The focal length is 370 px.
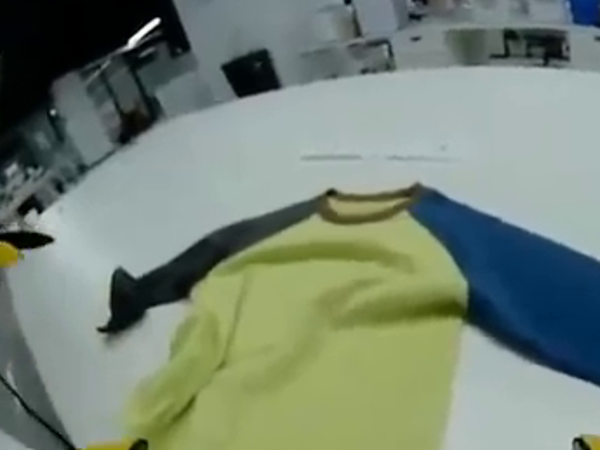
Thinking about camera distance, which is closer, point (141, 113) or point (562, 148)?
point (562, 148)

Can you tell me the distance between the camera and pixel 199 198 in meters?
0.702

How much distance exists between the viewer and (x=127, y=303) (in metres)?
0.441

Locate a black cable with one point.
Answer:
(26,409)

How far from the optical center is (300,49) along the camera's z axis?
2.840 m

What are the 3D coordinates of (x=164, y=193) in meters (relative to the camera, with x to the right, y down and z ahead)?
(-0.321, -0.081, 0.833)

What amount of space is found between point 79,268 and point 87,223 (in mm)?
327

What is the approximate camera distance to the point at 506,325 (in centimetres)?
23.5

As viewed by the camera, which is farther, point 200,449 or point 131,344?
point 131,344

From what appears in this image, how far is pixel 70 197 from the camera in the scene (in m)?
1.543

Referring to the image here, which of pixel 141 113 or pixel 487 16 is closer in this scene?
pixel 487 16

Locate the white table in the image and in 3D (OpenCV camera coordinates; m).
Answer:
[574, 125], at (0.434, -0.185, 0.467)

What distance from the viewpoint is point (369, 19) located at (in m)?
2.279

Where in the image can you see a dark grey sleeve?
(193,273)

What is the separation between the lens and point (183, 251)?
0.545 metres

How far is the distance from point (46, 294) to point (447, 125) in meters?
0.891

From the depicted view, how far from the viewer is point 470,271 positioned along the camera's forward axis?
293 millimetres

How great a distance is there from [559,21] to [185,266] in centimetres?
237.1

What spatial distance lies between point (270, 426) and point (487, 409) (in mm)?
159

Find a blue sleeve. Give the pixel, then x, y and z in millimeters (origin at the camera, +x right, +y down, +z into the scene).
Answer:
[592, 324], at (217, 67, 205)

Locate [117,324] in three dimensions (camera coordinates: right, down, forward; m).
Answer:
(-0.247, 0.120, 0.437)
